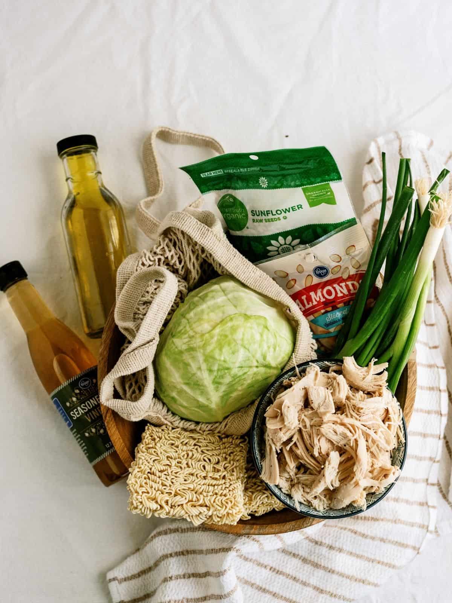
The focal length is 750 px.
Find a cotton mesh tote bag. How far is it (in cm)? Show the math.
Location: (170, 286)
Opposite edges: (170, 423), (190, 134)
Apparent span = √((190 - 170)² + (423 - 134)²) = 290 px
Real span ≈ 26.9 cm
Distance from the camera = focal length · real span / apparent span = 750 · 26.9 / 290 = 69.6 cm
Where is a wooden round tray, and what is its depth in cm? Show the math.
Location: (134, 433)
Opposite edges: (102, 409), (408, 421)
Apparent span = √((408 - 102)² + (421 - 409)²) = 306 px
Real span ≈ 28.4 cm
Distance from the camera = focal length · real span / apparent span = 750 · 28.4 / 306 = 69.6 cm
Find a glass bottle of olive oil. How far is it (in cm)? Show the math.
Location: (91, 230)
Opposite edges: (80, 136), (100, 335)
Apparent span = √((100 - 80)² + (335 - 136)²) = 200 px
Real span ≈ 20.4 cm
Distance from the camera = focal length · real span / apparent span = 750 · 20.4 / 200 = 76.5 cm
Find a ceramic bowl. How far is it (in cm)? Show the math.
Location: (261, 450)
Opposite edges: (262, 395), (362, 511)
Apparent span = √((362 - 262)² + (511 - 395)²) = 153 px
Real span ≈ 13.4 cm
Distance from the camera = focal length · real span / apparent span = 750 · 13.4 / 153 = 65.7 cm
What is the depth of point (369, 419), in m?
0.62
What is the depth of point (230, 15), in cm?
82.9
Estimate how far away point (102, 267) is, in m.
0.77
